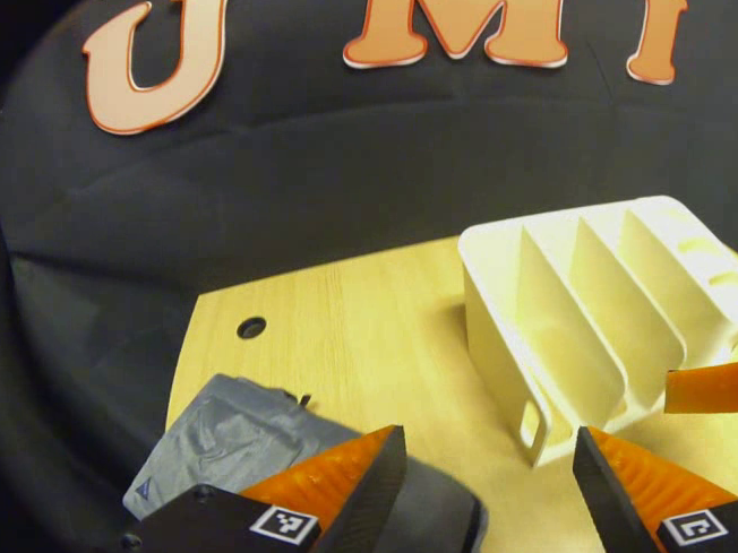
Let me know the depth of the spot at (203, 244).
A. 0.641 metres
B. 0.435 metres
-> A
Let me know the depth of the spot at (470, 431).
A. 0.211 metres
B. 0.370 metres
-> B
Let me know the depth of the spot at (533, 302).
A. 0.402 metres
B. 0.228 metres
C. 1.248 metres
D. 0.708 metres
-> A
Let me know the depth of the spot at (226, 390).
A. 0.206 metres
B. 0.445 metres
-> B
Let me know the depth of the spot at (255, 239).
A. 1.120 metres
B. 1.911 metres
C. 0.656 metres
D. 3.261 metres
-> C
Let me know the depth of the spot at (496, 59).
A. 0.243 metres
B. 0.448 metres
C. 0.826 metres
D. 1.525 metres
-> B
